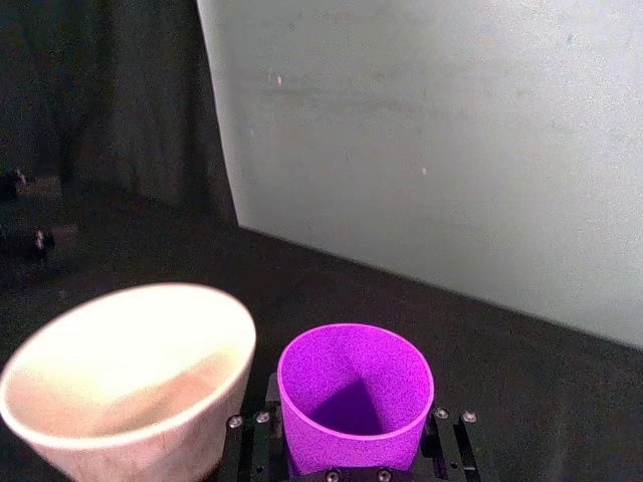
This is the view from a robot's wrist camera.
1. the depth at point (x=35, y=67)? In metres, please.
around 0.709 m
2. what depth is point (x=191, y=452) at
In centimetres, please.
around 20.2 cm
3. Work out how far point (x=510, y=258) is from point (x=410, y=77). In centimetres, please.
around 35.1 cm
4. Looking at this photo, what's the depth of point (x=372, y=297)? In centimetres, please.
around 40.8 cm
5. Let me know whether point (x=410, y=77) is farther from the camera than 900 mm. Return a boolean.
false
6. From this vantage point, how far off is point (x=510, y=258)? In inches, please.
around 26.6 in
